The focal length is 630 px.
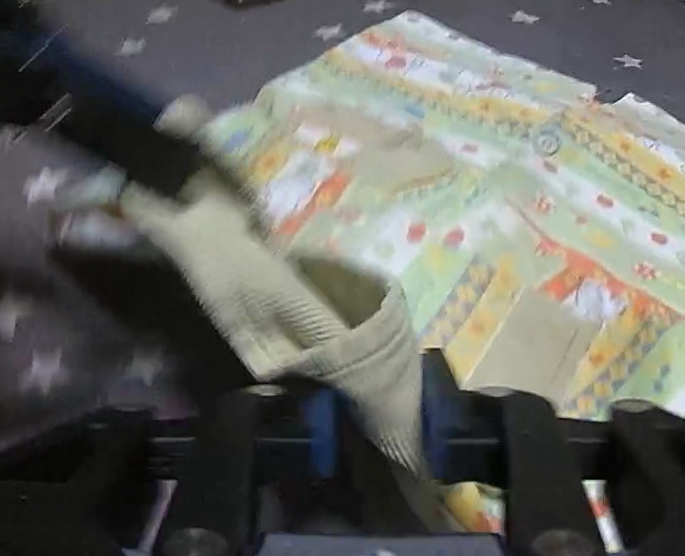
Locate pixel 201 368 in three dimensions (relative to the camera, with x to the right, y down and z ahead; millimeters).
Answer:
(-54, 35, 234)

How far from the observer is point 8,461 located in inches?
2.87

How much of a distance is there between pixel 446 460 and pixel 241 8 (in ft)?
1.512

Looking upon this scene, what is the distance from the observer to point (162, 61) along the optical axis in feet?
1.334

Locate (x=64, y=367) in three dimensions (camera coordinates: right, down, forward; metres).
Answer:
(-0.110, 0.037, 0.231)

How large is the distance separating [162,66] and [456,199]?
243 mm

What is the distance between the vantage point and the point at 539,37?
0.451 meters

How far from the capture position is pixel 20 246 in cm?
27.7

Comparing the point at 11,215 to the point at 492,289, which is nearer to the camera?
the point at 492,289

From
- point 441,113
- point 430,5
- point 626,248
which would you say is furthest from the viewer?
point 430,5

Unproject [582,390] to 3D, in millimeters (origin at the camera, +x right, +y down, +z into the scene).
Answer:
(81, 40, 203)

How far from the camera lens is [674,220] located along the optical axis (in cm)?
28.1

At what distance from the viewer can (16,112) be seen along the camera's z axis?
109 millimetres

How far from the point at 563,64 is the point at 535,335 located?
0.910 feet

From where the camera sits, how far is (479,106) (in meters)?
0.347

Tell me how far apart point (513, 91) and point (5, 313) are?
0.296m

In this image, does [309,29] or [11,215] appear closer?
[11,215]

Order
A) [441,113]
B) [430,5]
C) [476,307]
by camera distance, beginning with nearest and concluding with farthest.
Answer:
[476,307] → [441,113] → [430,5]

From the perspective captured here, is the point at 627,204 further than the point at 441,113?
No

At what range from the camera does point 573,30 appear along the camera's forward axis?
1.522 feet

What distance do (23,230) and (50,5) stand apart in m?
0.323

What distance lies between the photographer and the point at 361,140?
0.995ft

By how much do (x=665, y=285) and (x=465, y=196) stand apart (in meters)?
0.101
